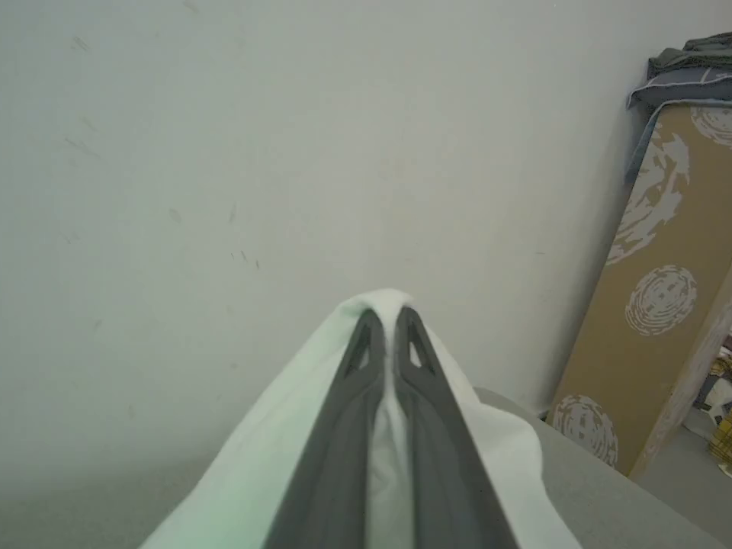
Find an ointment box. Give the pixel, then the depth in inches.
Not in the image.
Point to a tall cardboard box.
<679, 304>
